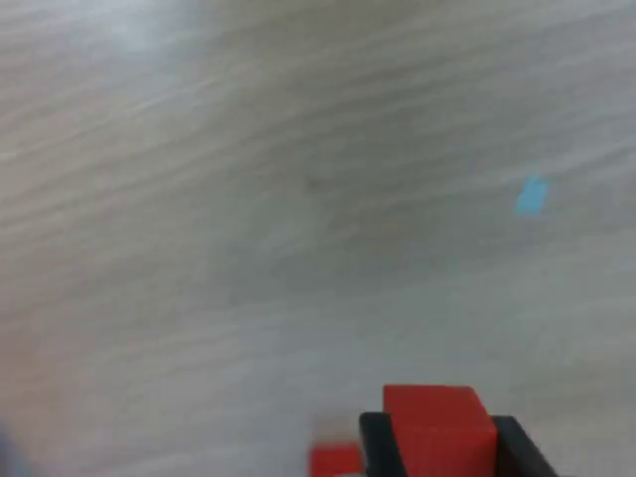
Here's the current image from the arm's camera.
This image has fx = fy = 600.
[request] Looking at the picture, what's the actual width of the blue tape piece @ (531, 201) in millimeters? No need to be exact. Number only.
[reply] 10
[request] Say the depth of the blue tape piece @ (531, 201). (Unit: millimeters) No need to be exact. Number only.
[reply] 247
